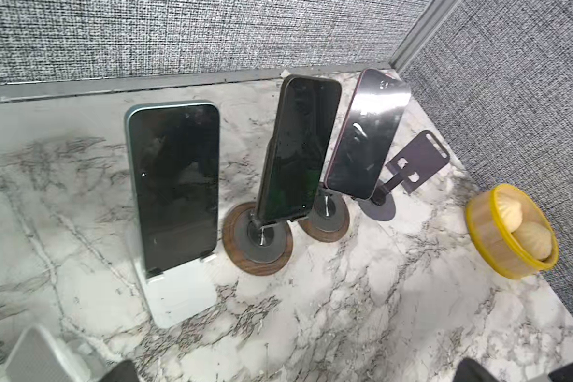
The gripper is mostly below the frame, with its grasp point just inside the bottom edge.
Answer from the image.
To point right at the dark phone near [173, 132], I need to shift 8.9 cm to the left and 1.6 cm up.
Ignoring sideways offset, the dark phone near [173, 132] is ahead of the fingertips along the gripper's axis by 17.8 cm.
